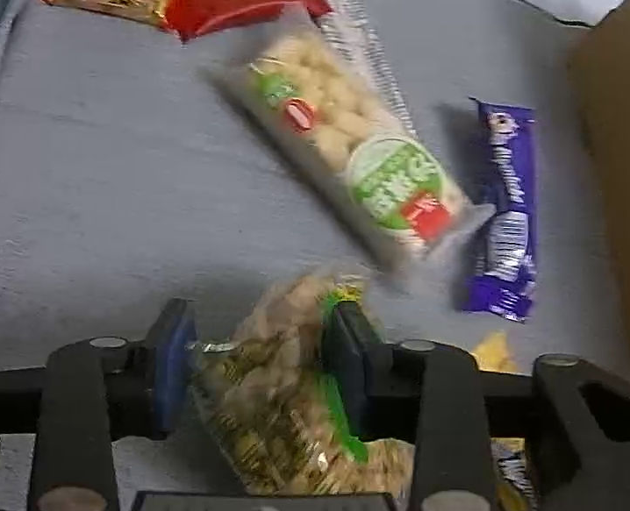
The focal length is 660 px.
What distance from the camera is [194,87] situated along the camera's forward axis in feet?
0.91

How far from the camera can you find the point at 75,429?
7.8 cm

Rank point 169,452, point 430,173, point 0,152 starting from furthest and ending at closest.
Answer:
point 430,173 > point 0,152 > point 169,452

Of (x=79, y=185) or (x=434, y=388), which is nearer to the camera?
(x=434, y=388)

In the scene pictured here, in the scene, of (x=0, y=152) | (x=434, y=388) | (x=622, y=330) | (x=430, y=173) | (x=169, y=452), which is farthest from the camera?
(x=622, y=330)

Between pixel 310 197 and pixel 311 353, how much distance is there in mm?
137

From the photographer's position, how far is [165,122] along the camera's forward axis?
0.865 ft

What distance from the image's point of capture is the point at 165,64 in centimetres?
27.7

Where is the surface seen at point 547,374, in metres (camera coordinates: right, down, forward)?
(0.036, 0.019, 0.095)

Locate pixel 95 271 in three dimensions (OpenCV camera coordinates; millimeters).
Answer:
(-78, 7, 224)

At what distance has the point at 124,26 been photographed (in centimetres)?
27.8

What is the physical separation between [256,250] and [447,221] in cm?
7.8

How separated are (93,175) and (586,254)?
253 millimetres

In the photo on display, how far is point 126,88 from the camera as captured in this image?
26.4cm

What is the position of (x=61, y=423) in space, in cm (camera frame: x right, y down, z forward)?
(-3.2, 2.3, 7.8)

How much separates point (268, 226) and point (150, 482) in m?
0.11

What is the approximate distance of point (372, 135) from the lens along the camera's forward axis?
262 millimetres

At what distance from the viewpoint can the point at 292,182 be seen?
0.901 ft

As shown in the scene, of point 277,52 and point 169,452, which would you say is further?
point 277,52

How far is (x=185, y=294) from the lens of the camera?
0.23m

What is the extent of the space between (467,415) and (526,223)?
0.709 feet

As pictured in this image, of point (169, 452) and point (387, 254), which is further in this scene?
point (387, 254)
